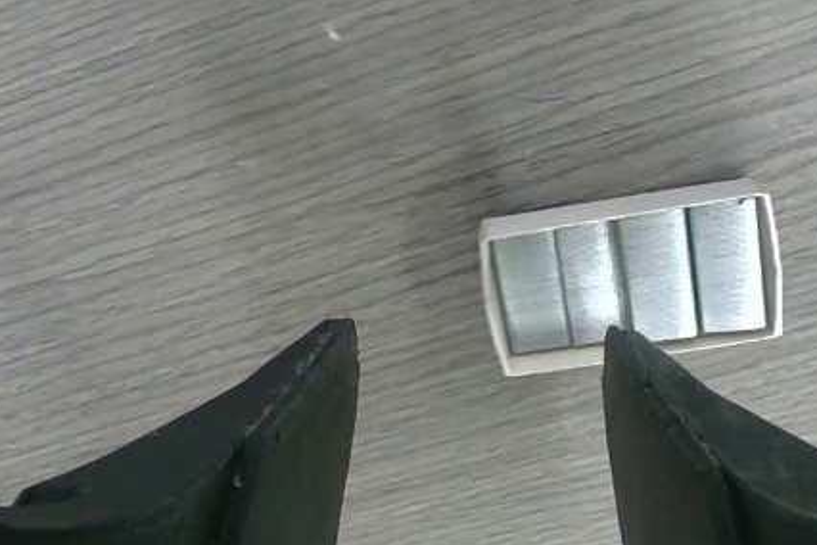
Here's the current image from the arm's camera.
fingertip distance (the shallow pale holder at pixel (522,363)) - 22 mm
